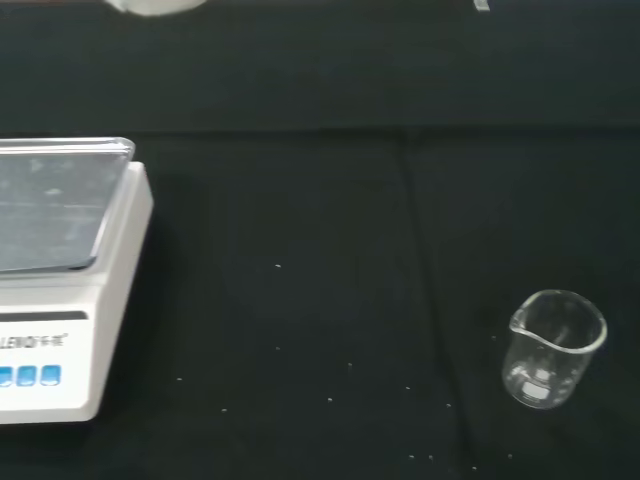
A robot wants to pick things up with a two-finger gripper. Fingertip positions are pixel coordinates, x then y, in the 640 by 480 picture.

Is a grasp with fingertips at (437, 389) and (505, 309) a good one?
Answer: No

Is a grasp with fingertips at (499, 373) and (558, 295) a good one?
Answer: Yes

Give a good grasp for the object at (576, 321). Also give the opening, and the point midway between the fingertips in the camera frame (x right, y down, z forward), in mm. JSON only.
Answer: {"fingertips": [[498, 316], [607, 370]], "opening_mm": 77, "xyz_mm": [159, 71, 429]}

